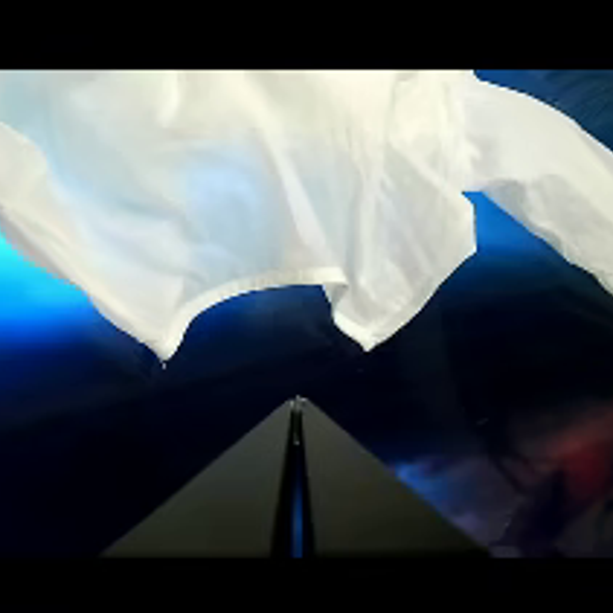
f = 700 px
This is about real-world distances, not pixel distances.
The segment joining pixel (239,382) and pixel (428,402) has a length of 10.9 cm.
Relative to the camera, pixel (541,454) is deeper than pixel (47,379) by 7.6 cm.
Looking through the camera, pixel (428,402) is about 39.5 cm away.
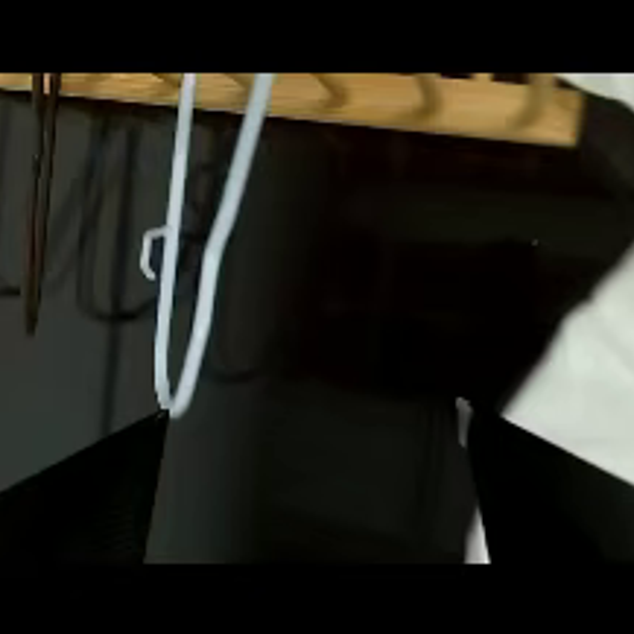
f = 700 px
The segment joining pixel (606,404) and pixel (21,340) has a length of 26.8 cm.
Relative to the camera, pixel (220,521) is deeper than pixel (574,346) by 5.6 cm.
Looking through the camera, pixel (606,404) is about 25.6 cm away.
